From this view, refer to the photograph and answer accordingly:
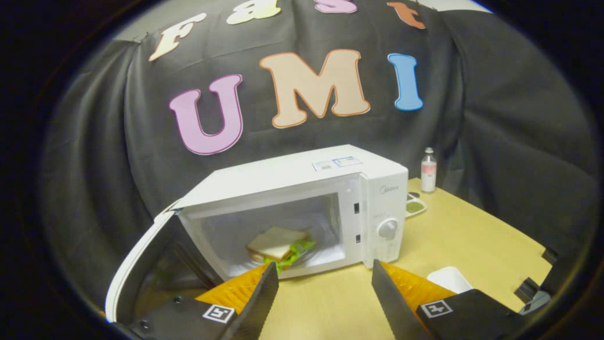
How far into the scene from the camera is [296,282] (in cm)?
34.7

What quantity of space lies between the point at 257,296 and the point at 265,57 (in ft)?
2.312

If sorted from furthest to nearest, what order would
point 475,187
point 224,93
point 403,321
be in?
point 475,187 → point 224,93 → point 403,321

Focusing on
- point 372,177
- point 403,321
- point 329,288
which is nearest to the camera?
point 403,321

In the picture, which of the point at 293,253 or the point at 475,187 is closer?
the point at 293,253

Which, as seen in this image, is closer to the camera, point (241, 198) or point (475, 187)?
point (241, 198)

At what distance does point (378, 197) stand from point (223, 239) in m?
0.399

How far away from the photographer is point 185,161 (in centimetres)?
62.5

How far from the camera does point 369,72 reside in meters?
0.583

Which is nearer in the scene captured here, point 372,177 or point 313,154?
point 372,177

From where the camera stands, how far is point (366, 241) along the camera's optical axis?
0.314m

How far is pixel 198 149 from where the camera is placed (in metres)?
0.622

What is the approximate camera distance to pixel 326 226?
1.571 ft

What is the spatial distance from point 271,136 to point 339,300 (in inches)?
22.79

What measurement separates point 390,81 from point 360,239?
660 millimetres

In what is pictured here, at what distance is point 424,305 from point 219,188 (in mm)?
370

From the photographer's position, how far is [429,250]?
33.8 centimetres

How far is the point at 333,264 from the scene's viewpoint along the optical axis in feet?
1.157

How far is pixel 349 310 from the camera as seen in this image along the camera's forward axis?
9.66 inches

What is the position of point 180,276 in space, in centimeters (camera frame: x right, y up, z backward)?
(-21.4, -19.1, -21.4)

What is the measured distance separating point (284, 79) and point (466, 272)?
0.804 meters

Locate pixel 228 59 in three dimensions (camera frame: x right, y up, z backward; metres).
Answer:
(-0.277, 0.461, -0.523)

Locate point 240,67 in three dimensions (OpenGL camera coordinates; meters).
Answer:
(-0.224, 0.413, -0.538)
